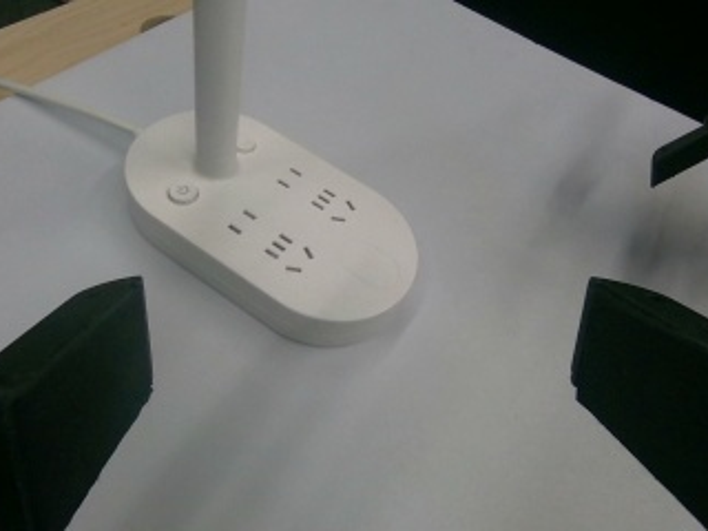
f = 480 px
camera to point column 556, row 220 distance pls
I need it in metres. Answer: 0.361
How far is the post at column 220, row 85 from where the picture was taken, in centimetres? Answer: 21.7
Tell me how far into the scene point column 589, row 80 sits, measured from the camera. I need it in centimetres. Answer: 48.4
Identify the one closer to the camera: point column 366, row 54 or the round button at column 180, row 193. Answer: round button at column 180, row 193
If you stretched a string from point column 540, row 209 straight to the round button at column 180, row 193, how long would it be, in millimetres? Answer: 256
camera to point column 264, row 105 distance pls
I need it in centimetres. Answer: 35.5
